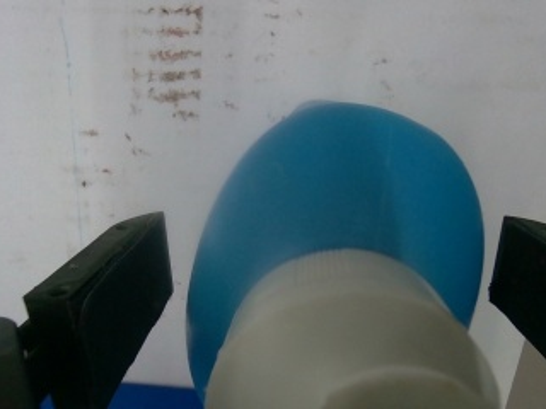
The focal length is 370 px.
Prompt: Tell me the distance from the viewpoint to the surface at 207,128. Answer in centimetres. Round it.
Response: 23

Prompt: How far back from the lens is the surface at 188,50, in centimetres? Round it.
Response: 22

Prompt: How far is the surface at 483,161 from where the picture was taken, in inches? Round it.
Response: 9

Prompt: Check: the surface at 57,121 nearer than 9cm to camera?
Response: No

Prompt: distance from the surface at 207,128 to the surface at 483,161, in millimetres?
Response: 177

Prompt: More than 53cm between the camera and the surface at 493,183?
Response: No

